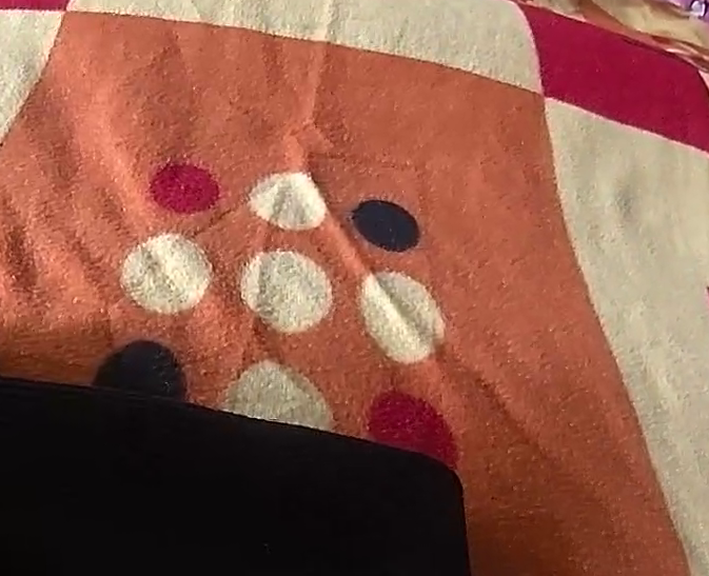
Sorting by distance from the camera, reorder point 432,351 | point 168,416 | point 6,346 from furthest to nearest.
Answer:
1. point 432,351
2. point 6,346
3. point 168,416

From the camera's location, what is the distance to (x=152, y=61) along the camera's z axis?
11.64 inches

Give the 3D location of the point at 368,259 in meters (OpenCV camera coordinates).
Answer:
(0.005, -0.011, 0.239)

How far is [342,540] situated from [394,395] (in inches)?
3.03

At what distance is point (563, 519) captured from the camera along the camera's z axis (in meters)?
0.172

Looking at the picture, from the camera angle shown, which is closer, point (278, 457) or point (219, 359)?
point (278, 457)

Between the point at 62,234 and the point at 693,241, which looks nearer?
the point at 62,234

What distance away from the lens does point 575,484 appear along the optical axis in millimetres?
183

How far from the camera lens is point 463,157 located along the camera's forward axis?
0.992ft

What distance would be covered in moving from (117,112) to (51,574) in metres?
0.225

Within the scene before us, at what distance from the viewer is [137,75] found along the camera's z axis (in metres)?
0.289

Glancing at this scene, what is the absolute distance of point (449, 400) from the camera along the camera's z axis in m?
0.197

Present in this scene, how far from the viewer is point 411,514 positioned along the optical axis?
12.8cm

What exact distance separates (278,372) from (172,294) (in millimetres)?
46

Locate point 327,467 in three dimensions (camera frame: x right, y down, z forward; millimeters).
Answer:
(-5, 36, 128)

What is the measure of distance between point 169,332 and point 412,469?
0.092m

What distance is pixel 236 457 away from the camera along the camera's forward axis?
0.122 metres

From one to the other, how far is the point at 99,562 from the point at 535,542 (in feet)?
0.385

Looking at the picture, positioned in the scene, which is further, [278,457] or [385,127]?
[385,127]

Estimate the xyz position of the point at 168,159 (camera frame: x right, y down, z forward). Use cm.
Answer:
(-7.4, -5.5, 25.8)

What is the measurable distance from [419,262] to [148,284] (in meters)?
0.100

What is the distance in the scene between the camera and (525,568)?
0.518ft

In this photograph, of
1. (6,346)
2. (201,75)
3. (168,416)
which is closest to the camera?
(168,416)
